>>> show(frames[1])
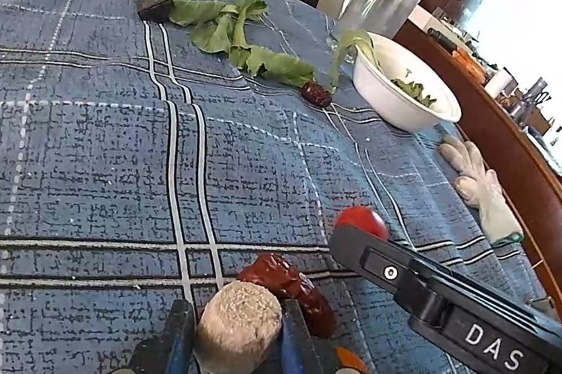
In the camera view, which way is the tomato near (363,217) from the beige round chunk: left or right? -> Right.
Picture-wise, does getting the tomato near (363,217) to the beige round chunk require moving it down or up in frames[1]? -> Down.
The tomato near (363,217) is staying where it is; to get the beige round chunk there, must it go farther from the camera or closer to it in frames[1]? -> Farther.
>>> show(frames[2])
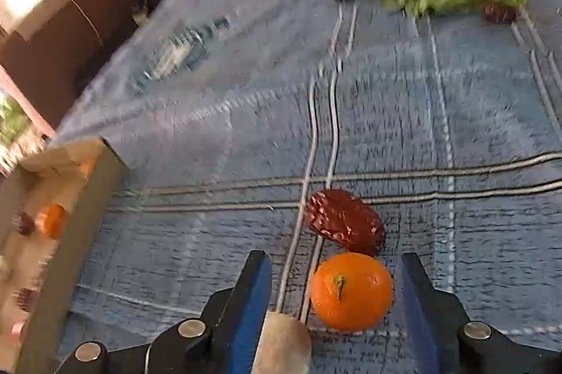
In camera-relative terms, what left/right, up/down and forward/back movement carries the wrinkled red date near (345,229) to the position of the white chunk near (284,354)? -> 2.6 centimetres to the left, 4.8 centimetres down, 3.3 centimetres back.
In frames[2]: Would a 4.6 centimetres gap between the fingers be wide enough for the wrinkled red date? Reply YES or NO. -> YES.
